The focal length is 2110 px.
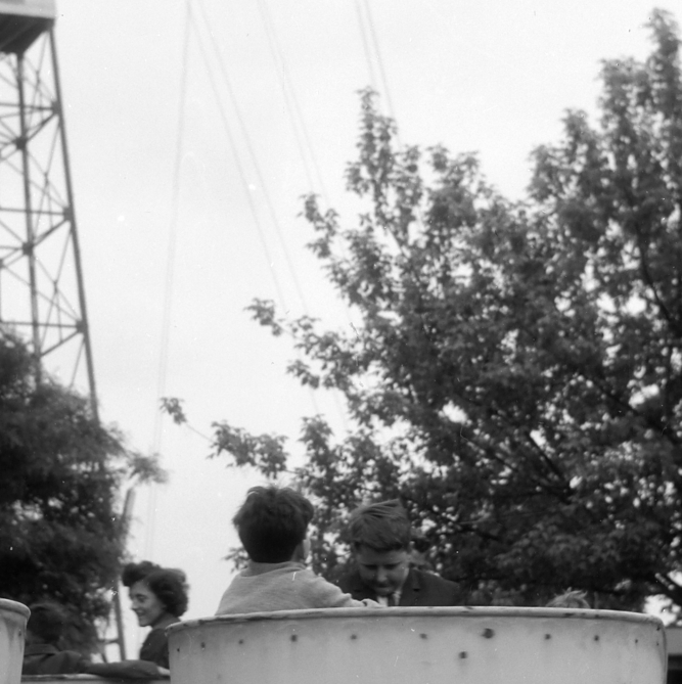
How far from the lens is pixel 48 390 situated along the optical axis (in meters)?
32.2

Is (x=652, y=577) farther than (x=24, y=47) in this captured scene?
No

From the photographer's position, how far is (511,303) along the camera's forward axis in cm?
2104

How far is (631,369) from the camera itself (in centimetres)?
2069

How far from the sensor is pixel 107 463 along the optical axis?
32.4 m

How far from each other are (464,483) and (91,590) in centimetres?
1217

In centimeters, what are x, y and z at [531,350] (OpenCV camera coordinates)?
(184, 8, 2056)

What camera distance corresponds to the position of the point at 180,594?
325 inches

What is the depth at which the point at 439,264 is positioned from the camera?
21698 mm

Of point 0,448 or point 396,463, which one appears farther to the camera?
point 0,448

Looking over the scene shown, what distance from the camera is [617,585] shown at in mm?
19866

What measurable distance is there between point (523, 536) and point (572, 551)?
2.71ft

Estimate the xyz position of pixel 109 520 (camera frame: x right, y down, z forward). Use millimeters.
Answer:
(-3499, 2709, 31956)

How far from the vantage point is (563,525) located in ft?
65.4

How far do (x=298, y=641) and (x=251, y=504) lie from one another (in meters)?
0.87

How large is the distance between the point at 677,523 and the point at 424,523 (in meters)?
2.47

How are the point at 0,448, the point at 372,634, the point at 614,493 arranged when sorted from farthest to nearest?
the point at 0,448 → the point at 614,493 → the point at 372,634

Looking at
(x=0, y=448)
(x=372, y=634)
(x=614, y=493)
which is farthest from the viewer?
(x=0, y=448)

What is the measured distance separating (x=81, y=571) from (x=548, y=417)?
12.4m

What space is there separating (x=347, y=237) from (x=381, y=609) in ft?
58.2

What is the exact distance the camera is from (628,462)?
1949 cm

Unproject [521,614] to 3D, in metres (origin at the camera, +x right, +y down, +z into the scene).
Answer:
(0.40, 0.60, 4.70)

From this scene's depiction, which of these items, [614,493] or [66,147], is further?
[66,147]
